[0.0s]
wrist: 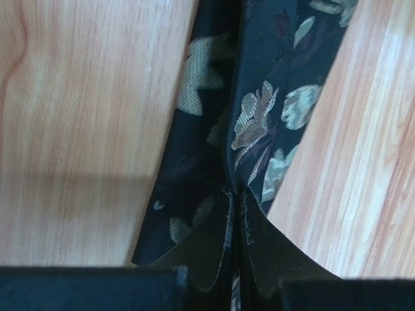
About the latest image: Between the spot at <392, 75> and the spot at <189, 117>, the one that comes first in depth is the spot at <189, 117>.
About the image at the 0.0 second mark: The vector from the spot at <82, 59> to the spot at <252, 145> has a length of 0.064 m.
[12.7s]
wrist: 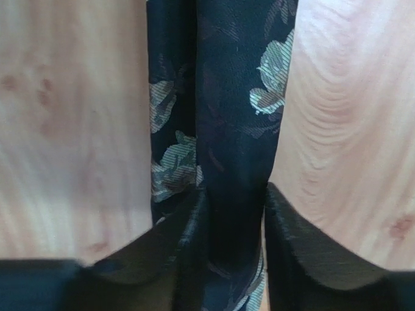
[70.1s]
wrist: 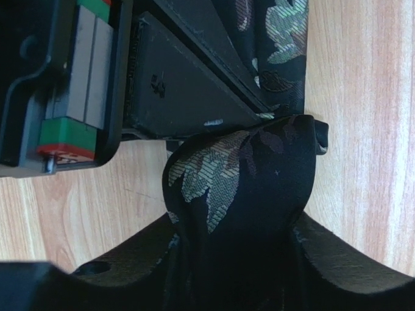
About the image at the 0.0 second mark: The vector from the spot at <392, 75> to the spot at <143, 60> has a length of 0.122 m.
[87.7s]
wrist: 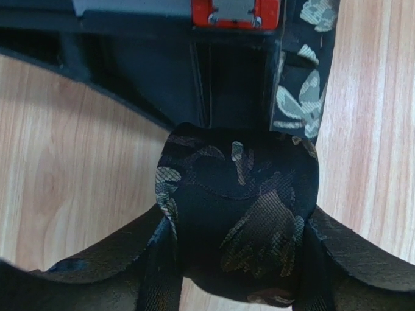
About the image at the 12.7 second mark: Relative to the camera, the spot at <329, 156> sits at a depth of 0.160 m.
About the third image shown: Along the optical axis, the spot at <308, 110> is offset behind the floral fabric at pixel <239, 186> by 0.039 m.
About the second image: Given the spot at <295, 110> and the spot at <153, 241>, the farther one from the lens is the spot at <295, 110>.
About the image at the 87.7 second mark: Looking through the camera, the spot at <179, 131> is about 0.117 m away.
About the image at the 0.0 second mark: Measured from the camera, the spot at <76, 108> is 0.132 m away.
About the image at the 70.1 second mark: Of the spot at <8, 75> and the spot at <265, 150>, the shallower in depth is the spot at <8, 75>.
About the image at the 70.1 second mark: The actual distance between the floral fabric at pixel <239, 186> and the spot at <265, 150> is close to 0.016 m.
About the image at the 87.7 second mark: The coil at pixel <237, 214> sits 0.106 m from the camera.
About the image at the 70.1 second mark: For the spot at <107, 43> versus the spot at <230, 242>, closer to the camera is the spot at <107, 43>.
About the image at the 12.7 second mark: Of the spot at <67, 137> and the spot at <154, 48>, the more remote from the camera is the spot at <67, 137>.
